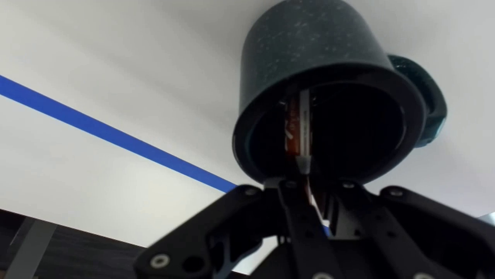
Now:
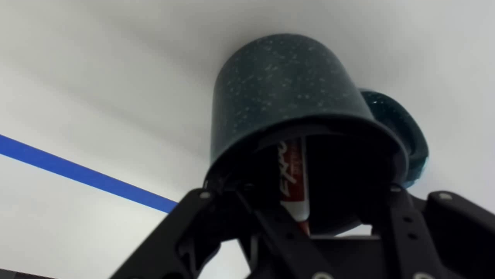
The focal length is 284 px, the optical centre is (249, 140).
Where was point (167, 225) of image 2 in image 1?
on the gripper
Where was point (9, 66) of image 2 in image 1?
[74, 45]
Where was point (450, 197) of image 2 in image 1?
on the gripper
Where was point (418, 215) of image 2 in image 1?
on the gripper
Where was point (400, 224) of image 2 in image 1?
on the gripper
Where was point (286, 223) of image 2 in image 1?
on the gripper
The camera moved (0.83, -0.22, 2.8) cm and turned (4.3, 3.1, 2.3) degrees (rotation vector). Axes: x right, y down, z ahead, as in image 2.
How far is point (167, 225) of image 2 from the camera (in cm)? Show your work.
Match in image 1: it moves with the camera, so can't triangulate
Estimated depth ≈ 9.8 cm
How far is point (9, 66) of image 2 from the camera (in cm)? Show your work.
Match in image 1: (74, 45)
Lens distortion: small
With the camera's turn undone = (74, 45) rotated by (-4.3, -3.1, -2.3) degrees = (53, 73)
Disparity in x = 53 − 9 = 44 px
Pixels from centre = 53 − 249 = -196 px
Depth = (focal length × move right − pixels from centre × move ahead) ÷ disparity = (284 × 0.83 − (-196) × 2.8) ÷ 44 = (235.72 − (-548.8)) ÷ 44 = 784.52 ÷ 44 = 17.8 cm
